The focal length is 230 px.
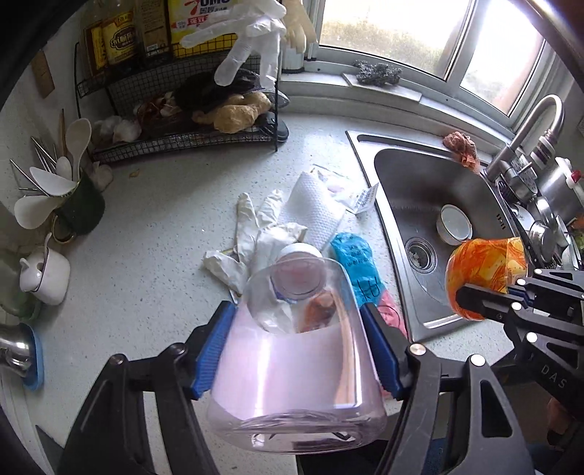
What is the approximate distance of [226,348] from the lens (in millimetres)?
87

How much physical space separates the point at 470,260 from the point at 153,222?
0.362 meters

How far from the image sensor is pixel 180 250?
0.263 meters

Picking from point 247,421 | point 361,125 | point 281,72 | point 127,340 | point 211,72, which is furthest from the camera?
point 361,125

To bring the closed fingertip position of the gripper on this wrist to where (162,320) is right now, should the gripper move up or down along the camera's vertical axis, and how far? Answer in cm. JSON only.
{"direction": "down", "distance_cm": 5.3}

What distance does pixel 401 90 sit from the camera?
1.338 feet

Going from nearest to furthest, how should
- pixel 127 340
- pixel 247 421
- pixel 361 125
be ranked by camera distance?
pixel 247 421 → pixel 127 340 → pixel 361 125

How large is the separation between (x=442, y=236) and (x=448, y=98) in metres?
0.420

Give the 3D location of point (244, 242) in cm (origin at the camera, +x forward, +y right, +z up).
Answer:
(26.1, -6.0, 0.3)

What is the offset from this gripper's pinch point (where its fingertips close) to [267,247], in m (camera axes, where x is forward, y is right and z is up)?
(0.102, -0.028, 0.032)

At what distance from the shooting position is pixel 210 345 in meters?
0.079

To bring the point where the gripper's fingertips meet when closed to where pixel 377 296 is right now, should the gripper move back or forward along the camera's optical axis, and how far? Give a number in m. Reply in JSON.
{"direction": "forward", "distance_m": 0.099}

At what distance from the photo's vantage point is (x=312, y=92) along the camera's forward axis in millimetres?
395

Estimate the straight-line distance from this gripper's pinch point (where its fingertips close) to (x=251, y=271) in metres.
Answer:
0.116

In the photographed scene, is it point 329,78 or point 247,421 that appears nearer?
point 247,421

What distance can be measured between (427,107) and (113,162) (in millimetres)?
717

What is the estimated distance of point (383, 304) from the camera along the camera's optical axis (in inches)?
8.77

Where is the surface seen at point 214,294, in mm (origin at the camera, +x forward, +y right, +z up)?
(241, -91, -57)

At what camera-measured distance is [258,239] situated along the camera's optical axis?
241 millimetres

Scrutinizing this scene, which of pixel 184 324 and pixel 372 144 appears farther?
pixel 372 144

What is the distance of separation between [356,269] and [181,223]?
9.24 inches

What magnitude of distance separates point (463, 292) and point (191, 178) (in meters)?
0.370

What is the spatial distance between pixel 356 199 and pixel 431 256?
1.155 feet

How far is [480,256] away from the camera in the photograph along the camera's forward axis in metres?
0.110

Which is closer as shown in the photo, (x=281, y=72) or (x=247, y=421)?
(x=247, y=421)

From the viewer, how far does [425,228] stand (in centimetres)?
55.8

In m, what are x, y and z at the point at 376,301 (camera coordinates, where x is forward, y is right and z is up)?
(0.228, 0.089, -0.061)
